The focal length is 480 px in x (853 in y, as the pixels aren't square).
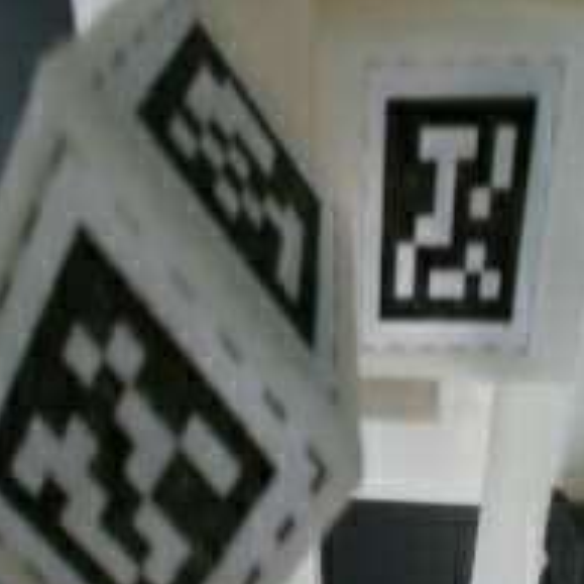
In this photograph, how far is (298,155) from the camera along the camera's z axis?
0.208ft

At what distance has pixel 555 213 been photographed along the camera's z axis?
0.066 meters

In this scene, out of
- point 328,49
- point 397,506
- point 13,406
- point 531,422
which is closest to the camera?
point 13,406

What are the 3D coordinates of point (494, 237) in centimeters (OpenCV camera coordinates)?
(3.0, -0.4, 6.8)

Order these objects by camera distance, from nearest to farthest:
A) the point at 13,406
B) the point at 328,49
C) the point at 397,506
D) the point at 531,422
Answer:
the point at 13,406 → the point at 328,49 → the point at 531,422 → the point at 397,506

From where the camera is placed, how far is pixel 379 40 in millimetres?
63

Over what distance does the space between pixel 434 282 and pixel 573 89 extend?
0.91 inches

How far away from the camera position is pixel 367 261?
71 millimetres

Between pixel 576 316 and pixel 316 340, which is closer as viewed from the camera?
pixel 316 340

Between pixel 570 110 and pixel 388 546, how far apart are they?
175 millimetres

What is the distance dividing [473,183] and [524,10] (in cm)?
1.5

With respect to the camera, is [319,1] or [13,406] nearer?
[13,406]

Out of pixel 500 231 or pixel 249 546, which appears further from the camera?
pixel 500 231

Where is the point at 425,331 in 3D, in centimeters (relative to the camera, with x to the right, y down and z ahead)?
(2.1, 0.3, 7.3)

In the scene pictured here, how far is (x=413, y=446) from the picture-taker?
162 millimetres

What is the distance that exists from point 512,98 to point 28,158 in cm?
5.7

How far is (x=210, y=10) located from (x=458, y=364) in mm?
47

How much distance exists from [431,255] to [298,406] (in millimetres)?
37

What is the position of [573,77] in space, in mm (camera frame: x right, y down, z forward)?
(37, -16, 61)

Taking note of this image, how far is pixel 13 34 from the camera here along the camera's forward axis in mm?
167

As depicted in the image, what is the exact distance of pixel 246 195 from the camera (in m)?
0.048

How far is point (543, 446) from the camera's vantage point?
0.280ft

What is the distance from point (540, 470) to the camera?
87 millimetres
